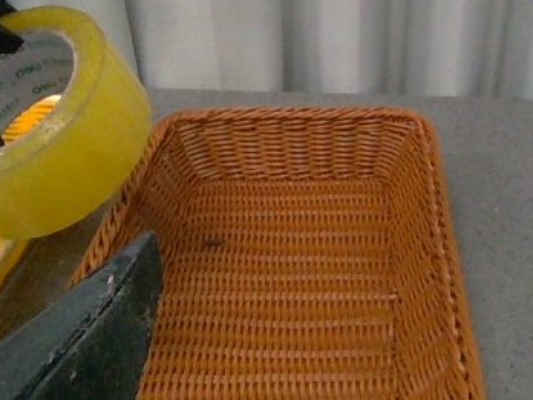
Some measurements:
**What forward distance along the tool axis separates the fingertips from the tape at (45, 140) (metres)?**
It's 0.142 m.

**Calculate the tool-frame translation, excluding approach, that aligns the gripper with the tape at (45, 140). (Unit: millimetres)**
Move the gripper 139 mm left and 71 mm down.

